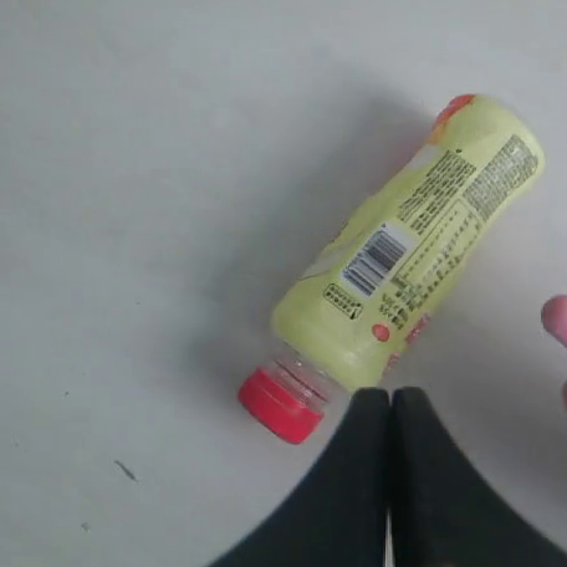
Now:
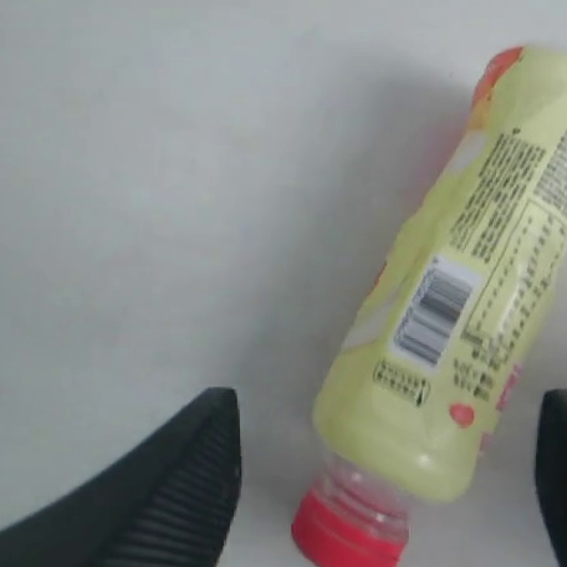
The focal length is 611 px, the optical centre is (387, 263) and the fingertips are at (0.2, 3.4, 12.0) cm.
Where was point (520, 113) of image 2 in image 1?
[463, 139]
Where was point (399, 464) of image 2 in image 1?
[330, 355]
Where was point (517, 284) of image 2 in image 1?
[438, 254]
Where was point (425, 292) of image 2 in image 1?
[372, 245]
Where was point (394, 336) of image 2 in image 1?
[344, 269]
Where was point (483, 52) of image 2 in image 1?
[448, 93]
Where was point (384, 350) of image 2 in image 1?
[335, 277]
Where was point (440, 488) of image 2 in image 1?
[356, 379]
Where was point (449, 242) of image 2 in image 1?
[396, 215]
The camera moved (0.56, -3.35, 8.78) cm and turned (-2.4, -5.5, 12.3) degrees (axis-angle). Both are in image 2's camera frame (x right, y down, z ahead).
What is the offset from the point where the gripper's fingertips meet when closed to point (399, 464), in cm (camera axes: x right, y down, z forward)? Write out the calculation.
Match in image 1: (330, 355)
Lens distortion: small
With the camera's turn undone = (330, 355) rotated by (2.4, 5.5, -12.3) degrees = (407, 333)
Disparity in y = 333 − 464 = -131 px
Pixels from centre = 333 − 263 = 70 px
Depth = (focal length × move down − pixels from centre × move ahead) ÷ disparity = (611 × (-3.35) − 70 × 8.78) ÷ (-131) = (-2046.85 − 614.6) ÷ (-131) = -2661.45 ÷ (-131) = 20.3 cm
Right of the camera = (x − centre x) × depth ÷ focal length = (399 − 387) × 20.3 ÷ 611 = 0.4 cm
Down from the camera = (y − centre y) × depth ÷ focal length = (464 − 263) × 20.3 ÷ 611 = 6.7 cm
Offset = (right, down, depth) − fingertips = (0.4, 6.7, 20.3) − (0.2, 3.4, 12.0) = (0.2, 3.3, 8.3) cm
Between the fingers? no
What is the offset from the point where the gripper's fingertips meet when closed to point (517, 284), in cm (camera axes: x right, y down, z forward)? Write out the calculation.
Match in image 1: (438, 254)
Lens distortion: small
With the camera's turn undone = (438, 254) rotated by (2.4, 5.5, -12.3) degrees = (492, 211)
Disparity in y = 211 − 284 = -73 px
Pixels from centre = 211 − 263 = -52 px
Depth = (focal length × move down − pixels from centre × move ahead) ÷ disparity = (611 × (-3.35) − (-52) × 8.78) ÷ (-73) = (-2046.85 − (-456.56)) ÷ (-73) = -1590.29 ÷ (-73) = 21.8 cm
Right of the camera = (x − centre x) × depth ÷ focal length = (517 − 387) × 21.8 ÷ 611 = 4.6 cm
Down from the camera = (y − centre y) × depth ÷ focal length = (284 − 263) × 21.8 ÷ 611 = 0.7 cm
Offset = (right, down, depth) − fingertips = (4.6, 0.7, 21.8) − (0.2, 3.4, 12.0) = (4.4, -2.7, 9.8) cm
Between the fingers? no
